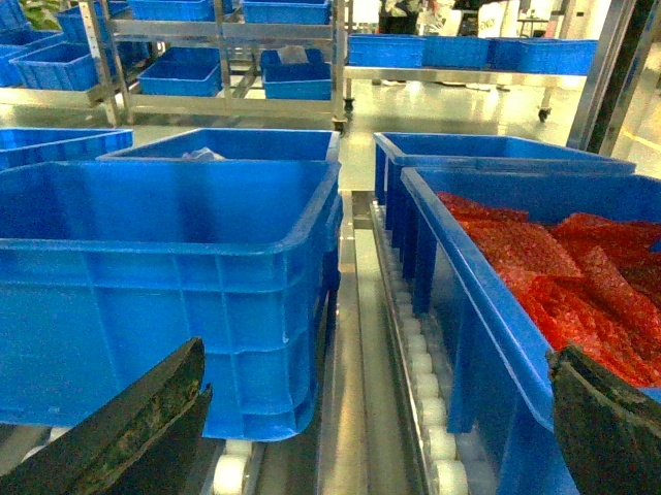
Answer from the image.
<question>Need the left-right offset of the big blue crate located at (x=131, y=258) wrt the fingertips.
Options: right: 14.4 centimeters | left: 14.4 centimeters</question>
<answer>left: 14.4 centimeters</answer>
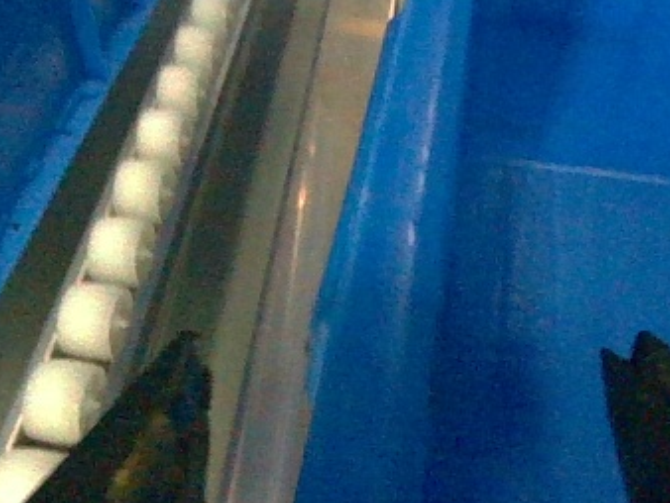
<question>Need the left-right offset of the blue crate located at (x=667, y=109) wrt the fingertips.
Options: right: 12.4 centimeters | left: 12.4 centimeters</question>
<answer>right: 12.4 centimeters</answer>
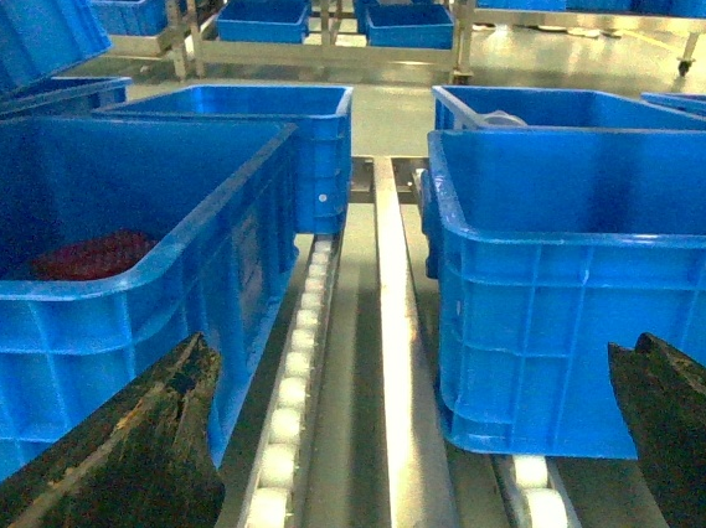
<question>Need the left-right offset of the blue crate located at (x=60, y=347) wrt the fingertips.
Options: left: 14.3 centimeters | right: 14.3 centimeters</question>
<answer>left: 14.3 centimeters</answer>
